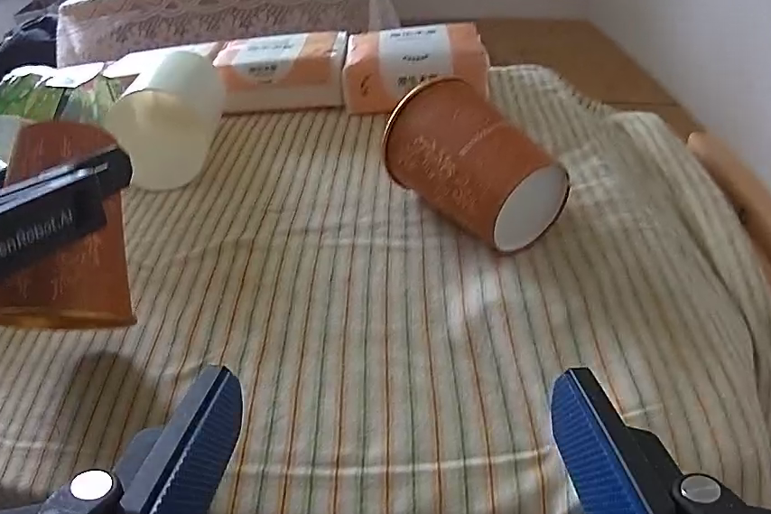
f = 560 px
If you tore the picture into two strips with a vertical tear separating the orange cup at [449, 146] from the white cup at [163, 122], which strip would the white cup at [163, 122] be on, the left or right strip? left
To check whether a tray fits between them, you run a ruler from the orange cup at [449, 146] toward the white cup at [163, 122]. Which way in the picture does it point, left or right? left
